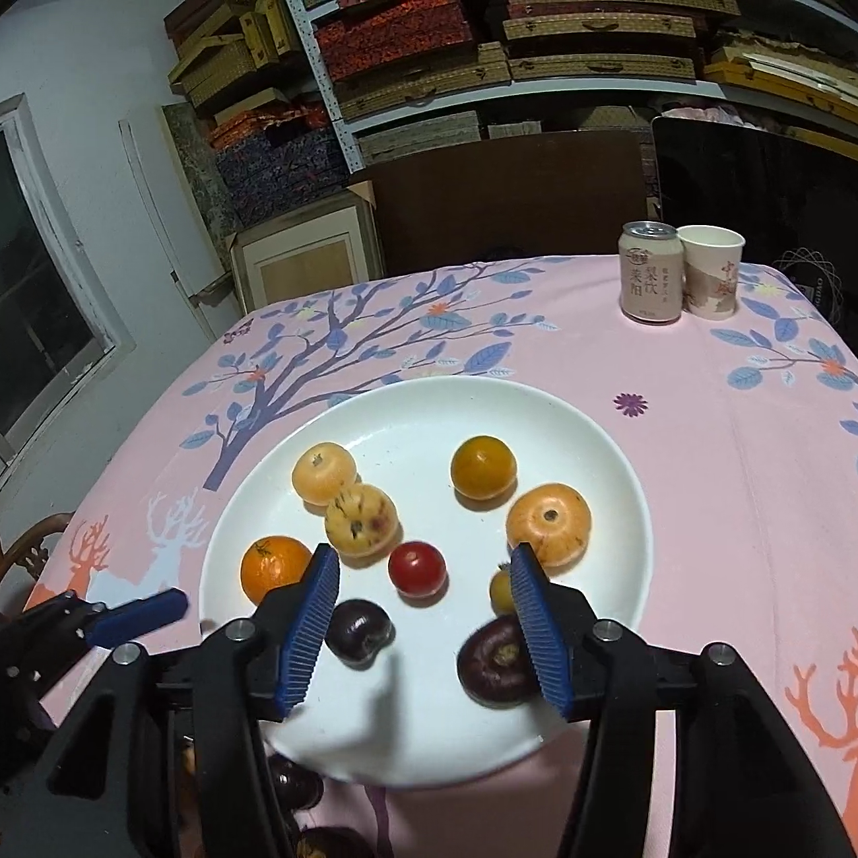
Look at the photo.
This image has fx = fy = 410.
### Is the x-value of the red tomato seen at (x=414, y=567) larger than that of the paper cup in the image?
No

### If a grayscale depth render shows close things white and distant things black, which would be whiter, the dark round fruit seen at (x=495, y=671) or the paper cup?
The dark round fruit

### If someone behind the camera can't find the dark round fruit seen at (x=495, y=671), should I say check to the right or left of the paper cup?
Left

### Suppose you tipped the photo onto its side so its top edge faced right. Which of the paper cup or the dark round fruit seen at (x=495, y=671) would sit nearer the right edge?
The paper cup

